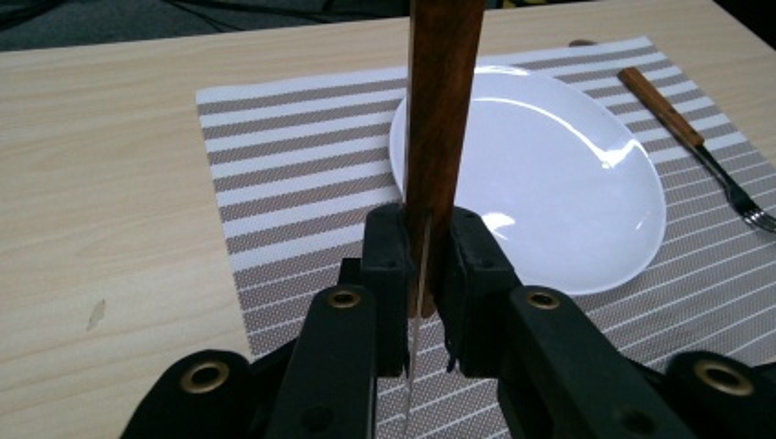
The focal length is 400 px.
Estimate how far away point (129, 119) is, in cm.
27.0
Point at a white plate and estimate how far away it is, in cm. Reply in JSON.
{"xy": [560, 187], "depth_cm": 28.9}
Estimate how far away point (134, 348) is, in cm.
19.9
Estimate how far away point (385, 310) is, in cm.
7.8
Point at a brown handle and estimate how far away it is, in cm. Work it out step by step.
Location: (637, 83)
Endpoints: (624, 70), (699, 145)
Size in the image = √((699 − 624)² + (145 − 70)²) = 106 px
Physical size ≈ 9.5 cm
Depth = focal length × physical size / size in the image = 400 × 9.5 / 106 = 35.8 cm
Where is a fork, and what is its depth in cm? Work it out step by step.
Location: (754, 216)
Endpoints: (626, 68), (770, 231)
Size in the image = √((770 − 626)² + (231 − 68)²) = 217 px
Physical size ≈ 17.9 cm
Depth = focal length × physical size / size in the image = 400 × 17.9 / 217 = 33.0 cm
